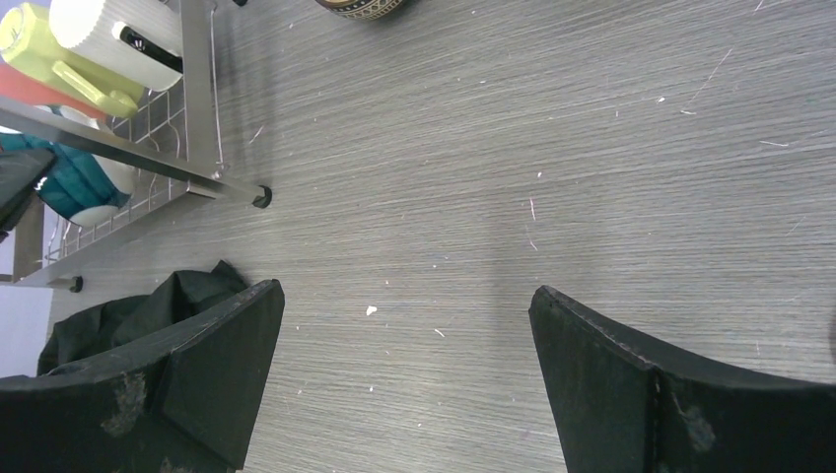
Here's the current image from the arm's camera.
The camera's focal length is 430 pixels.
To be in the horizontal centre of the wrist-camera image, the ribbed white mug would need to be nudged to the right.
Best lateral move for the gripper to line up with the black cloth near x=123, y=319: left.
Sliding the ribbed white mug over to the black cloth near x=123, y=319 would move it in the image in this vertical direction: down.
